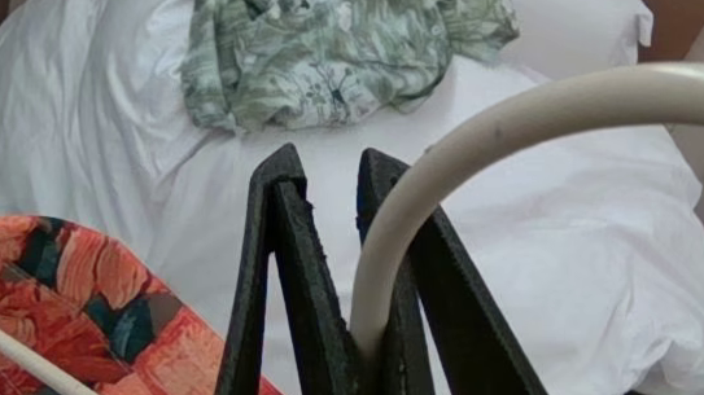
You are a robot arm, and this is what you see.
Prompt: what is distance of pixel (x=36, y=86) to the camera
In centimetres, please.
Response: 116.2

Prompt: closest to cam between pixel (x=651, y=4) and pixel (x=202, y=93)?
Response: pixel (x=202, y=93)

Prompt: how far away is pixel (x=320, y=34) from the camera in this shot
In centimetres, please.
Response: 98.3

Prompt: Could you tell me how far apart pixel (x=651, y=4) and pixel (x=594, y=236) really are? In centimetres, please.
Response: 63.9

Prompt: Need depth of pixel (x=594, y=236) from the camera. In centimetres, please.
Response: 109.0

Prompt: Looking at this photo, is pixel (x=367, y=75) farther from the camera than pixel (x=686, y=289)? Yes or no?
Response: no

